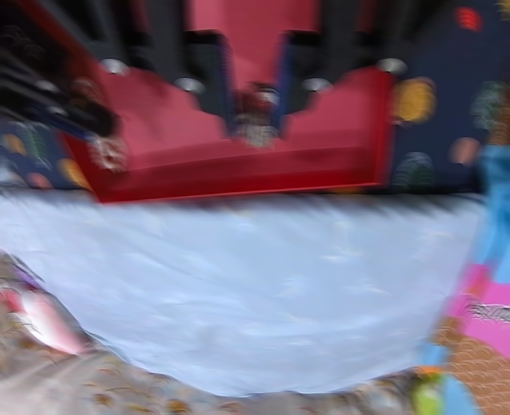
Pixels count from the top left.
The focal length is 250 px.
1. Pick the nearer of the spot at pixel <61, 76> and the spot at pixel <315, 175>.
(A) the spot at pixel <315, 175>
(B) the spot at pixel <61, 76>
B
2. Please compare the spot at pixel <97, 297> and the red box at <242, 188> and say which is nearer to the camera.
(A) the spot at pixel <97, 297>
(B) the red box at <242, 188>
B
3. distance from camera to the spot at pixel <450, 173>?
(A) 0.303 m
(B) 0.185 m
B
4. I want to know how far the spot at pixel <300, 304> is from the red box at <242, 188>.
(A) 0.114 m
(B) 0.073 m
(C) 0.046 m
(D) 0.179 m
D
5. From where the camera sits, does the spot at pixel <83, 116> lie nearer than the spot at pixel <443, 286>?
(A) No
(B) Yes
B
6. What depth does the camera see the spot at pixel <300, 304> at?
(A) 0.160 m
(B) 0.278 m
B
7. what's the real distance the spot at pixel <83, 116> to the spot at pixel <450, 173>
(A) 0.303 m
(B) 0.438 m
A
